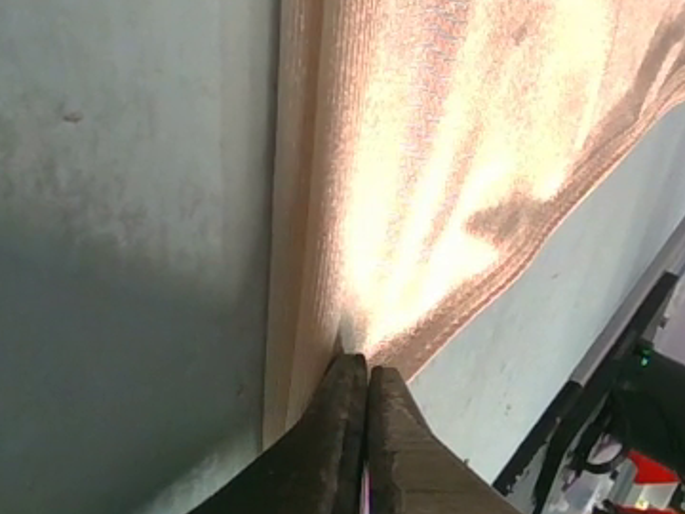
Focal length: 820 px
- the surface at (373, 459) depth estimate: 9.6 cm.
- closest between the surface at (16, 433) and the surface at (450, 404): The surface at (16, 433).
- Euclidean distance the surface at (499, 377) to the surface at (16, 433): 20.4 cm.
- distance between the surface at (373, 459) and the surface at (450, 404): 13.7 cm.
